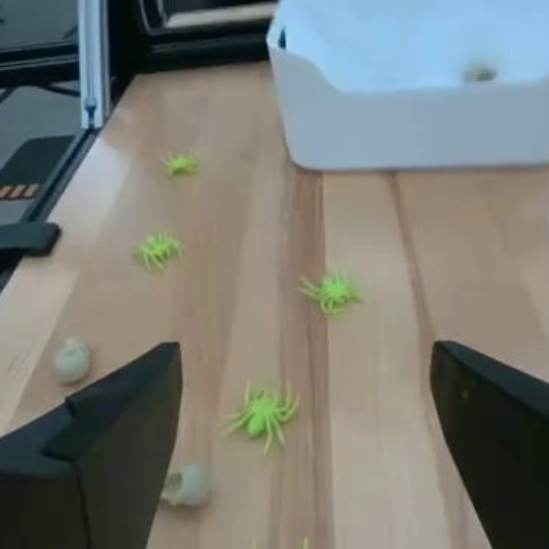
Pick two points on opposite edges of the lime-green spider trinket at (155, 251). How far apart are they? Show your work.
True span ≈ 2.2 cm
Opposite edges: (143, 261), (174, 238)
Span in pixels = √((174 − 143)² + (261 − 238)²) = 39 px
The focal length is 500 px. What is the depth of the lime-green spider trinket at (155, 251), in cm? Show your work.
Depth = focal length × true span ÷ span in pixels = 500 × 2.2 ÷ 39 = 28.2 cm
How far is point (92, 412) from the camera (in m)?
0.072
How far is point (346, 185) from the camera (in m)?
0.314
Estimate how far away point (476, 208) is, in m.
0.283
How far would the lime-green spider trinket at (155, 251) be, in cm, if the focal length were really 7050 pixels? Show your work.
Depth = focal length × true span ÷ span in pixels = 7050 × 2.2 ÷ 39 = 397.7 cm
